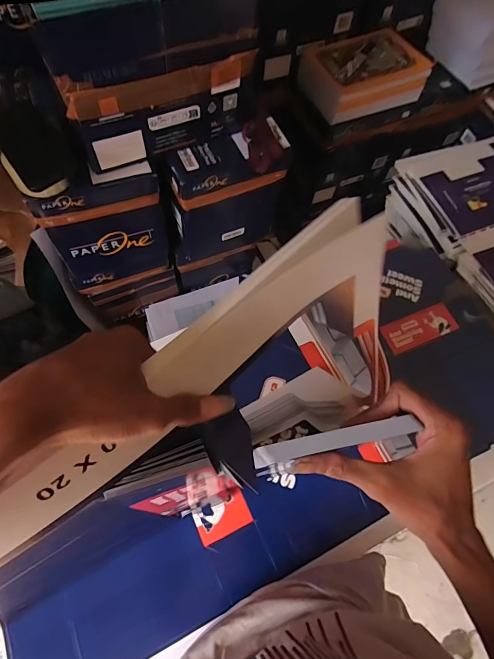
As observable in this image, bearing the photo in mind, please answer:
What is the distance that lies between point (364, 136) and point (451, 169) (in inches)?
11.04

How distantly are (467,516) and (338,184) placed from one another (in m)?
1.25

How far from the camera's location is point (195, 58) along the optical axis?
57.5cm

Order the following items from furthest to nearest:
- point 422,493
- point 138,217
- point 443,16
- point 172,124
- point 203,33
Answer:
point 443,16
point 138,217
point 172,124
point 203,33
point 422,493

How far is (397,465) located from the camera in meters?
0.27

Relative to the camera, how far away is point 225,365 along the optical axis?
288 millimetres

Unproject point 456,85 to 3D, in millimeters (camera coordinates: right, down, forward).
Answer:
(675, -786, 1232)

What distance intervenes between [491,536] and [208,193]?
135.8cm

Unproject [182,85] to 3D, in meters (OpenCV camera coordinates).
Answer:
(-0.102, -0.385, 0.602)

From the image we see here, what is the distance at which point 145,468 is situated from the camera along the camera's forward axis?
10.64 inches

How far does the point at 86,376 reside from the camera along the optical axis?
0.20m

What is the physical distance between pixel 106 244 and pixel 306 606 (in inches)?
28.37

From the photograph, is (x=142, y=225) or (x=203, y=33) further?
(x=142, y=225)

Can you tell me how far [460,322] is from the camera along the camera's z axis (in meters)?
1.00

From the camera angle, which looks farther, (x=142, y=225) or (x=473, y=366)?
(x=473, y=366)

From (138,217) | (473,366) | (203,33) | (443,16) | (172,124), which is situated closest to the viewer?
(203,33)

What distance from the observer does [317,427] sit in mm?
599

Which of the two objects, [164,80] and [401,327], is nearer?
[164,80]

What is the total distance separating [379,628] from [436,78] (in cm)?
136.2

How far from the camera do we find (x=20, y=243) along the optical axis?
892 mm

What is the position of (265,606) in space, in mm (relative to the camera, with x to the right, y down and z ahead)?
(21, 306, 422)

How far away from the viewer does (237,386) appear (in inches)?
25.86

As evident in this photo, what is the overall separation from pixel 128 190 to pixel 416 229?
0.92m
